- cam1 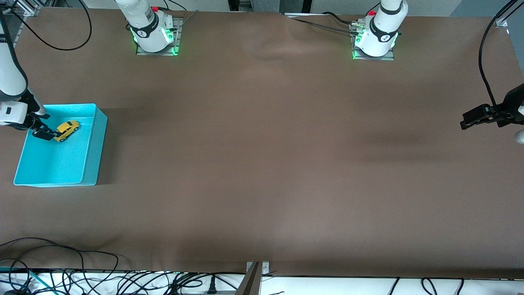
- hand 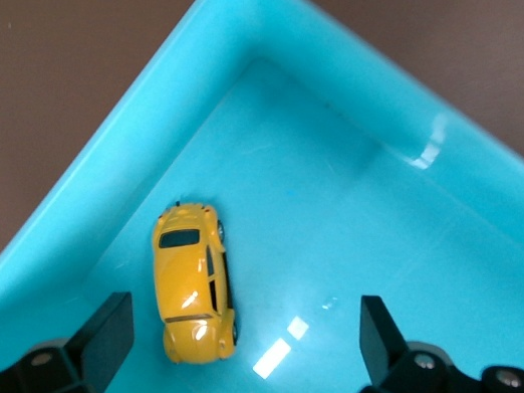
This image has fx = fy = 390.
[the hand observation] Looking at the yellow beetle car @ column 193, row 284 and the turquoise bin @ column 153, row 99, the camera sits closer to the turquoise bin.
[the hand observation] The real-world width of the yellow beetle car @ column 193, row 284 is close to 4.8 cm.
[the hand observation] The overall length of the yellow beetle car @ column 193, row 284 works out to 10.6 cm.
